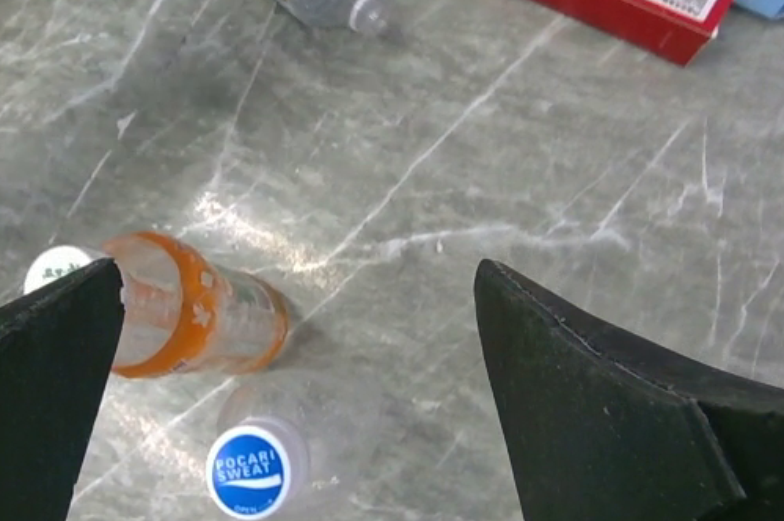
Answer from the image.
the white cap at x=260, y=460 width estimate - 3.4 cm
camera depth of the white cap at x=260, y=460 - 19.9 cm
